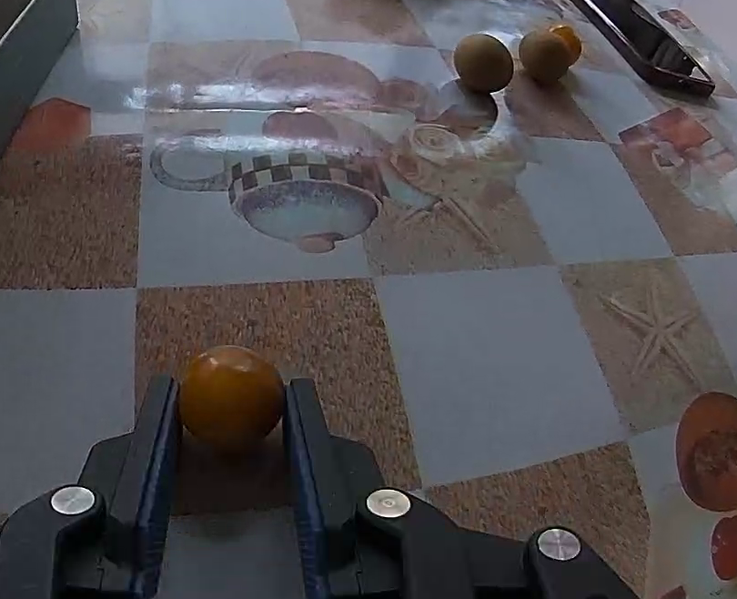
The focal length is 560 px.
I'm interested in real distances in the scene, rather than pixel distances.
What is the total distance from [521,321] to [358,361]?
5.4 centimetres

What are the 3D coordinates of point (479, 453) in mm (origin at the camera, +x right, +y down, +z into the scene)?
(29, 39, 138)

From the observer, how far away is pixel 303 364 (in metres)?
0.14

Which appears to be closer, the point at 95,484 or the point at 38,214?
the point at 95,484

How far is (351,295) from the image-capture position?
15.6cm

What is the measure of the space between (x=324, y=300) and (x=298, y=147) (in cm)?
6.2

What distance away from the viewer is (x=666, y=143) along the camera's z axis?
255mm

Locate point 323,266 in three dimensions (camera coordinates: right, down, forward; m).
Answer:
(-0.013, -0.009, 0.160)

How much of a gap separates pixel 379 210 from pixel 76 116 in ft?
0.37

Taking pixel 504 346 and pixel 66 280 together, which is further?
pixel 504 346

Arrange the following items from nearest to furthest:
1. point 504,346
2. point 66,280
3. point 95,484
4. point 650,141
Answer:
1. point 95,484
2. point 66,280
3. point 504,346
4. point 650,141

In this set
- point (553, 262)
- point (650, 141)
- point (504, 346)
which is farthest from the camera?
point (650, 141)

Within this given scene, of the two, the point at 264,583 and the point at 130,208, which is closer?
the point at 264,583

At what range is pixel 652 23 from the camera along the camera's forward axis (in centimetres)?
34.2

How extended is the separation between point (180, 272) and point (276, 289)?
27mm

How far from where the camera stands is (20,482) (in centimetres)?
10.3

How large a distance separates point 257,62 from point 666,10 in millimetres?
397

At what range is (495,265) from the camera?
6.92 inches

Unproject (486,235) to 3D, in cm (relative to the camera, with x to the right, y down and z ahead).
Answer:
(3.9, -2.0, 18.2)

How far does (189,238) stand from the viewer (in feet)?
0.50

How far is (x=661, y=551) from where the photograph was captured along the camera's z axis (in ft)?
0.43

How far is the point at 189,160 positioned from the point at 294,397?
0.322 ft

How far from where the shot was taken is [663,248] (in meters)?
0.20
